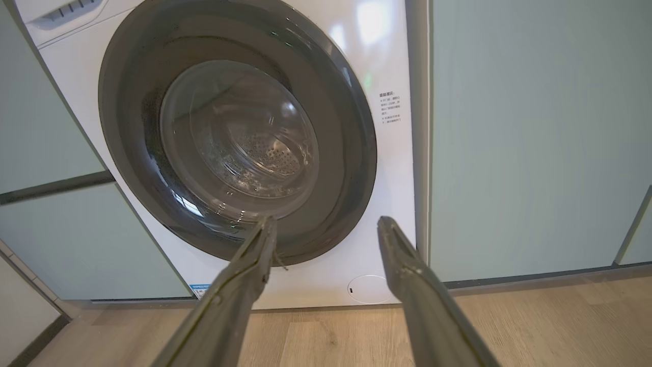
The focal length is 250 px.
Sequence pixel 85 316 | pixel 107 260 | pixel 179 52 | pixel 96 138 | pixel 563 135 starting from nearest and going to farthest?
pixel 179 52 → pixel 563 135 → pixel 96 138 → pixel 107 260 → pixel 85 316

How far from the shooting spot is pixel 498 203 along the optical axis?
491 millimetres

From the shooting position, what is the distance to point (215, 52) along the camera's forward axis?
37.8 centimetres

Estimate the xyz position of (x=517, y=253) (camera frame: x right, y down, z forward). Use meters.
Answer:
(0.434, 0.159, 0.549)

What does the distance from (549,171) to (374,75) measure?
0.38 meters

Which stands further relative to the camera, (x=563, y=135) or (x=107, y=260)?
(x=107, y=260)

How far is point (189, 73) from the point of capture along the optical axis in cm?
40.6

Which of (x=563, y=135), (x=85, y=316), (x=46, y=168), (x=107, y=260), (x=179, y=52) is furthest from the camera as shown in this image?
(x=85, y=316)

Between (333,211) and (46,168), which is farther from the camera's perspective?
(46,168)

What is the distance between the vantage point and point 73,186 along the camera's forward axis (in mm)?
563

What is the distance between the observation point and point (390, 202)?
492 mm

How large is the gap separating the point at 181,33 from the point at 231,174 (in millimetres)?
262

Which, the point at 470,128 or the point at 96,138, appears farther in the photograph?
the point at 96,138

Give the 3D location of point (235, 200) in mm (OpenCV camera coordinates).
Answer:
(-193, 40, 550)

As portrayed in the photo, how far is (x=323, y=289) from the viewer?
25.07 inches

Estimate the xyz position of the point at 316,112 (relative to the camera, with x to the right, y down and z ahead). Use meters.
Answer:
(-0.012, -0.110, 0.401)

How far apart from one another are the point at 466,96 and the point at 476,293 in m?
0.53

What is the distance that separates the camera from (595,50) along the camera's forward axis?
14.06 inches

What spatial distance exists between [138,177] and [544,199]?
0.80 m

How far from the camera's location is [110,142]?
17.63 inches

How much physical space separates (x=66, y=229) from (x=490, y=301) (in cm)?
112.0

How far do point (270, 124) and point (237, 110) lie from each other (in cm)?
6.5

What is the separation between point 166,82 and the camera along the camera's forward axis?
411 millimetres
